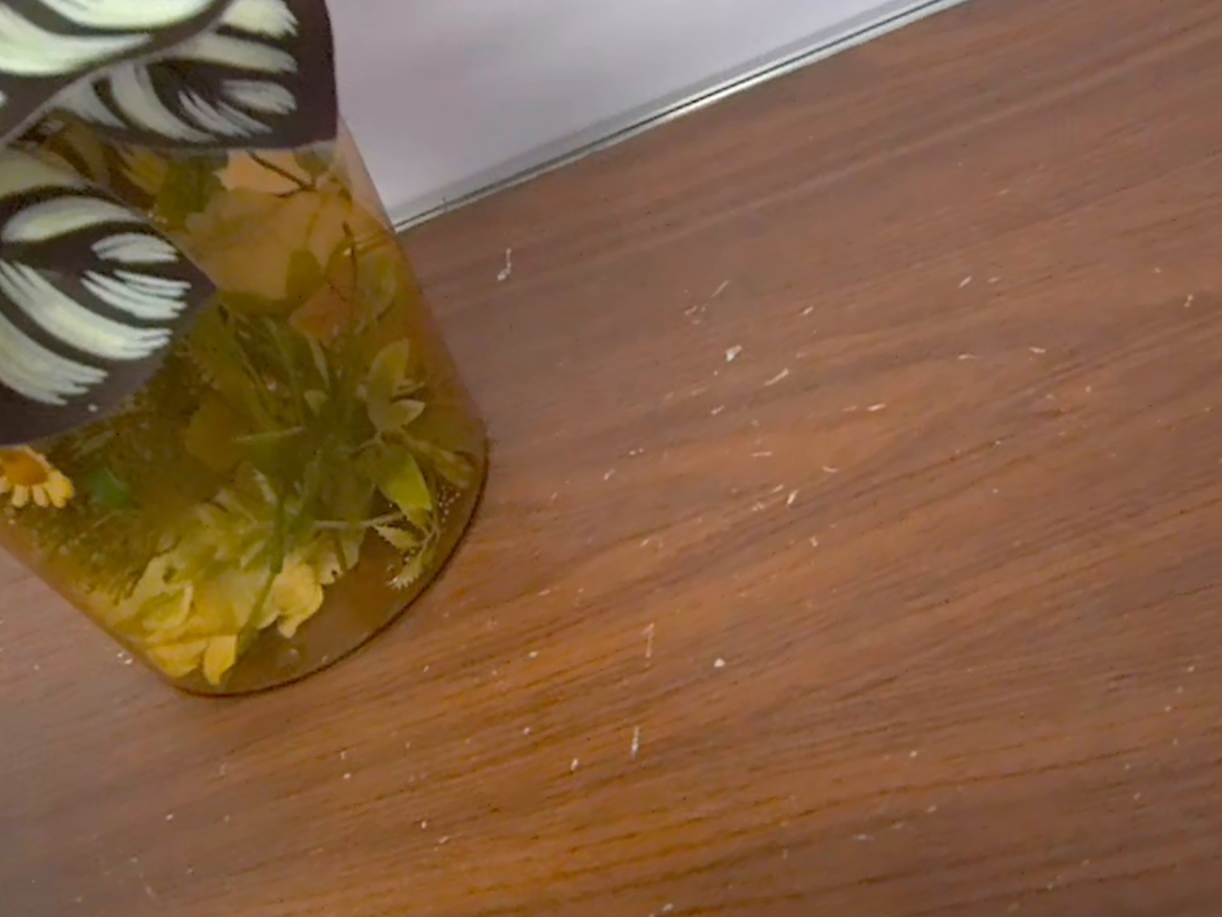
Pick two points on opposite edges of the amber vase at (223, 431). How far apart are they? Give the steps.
Real span ≈ 16.1 cm
Edges: (133, 654), (343, 140)
Apparent span = √((343 - 133)² + (654 - 140)²) = 555 px
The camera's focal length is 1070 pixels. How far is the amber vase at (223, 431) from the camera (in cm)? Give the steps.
Distance from the camera = focal length × real span / apparent span = 1070 × 16.1 / 555 = 31.0 cm
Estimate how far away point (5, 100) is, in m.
0.136
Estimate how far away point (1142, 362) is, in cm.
31.1
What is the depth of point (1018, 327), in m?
0.336
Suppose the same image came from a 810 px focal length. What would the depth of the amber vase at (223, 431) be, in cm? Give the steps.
Distance from the camera = focal length × real span / apparent span = 810 × 16.1 / 555 = 23.5 cm
